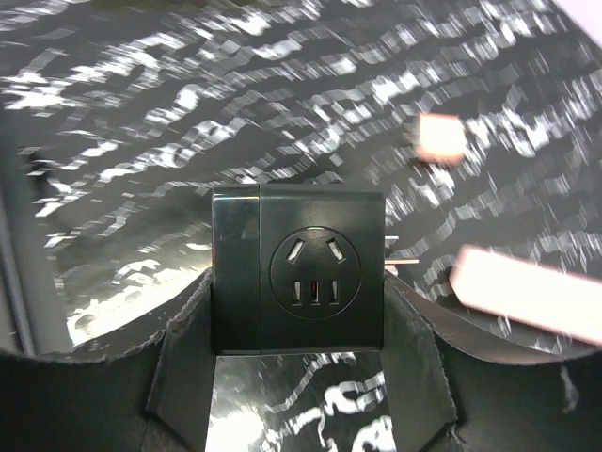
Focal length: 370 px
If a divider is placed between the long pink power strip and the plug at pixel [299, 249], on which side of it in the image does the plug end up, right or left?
left
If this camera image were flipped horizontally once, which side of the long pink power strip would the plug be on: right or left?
right
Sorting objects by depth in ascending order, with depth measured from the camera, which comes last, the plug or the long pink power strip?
the long pink power strip
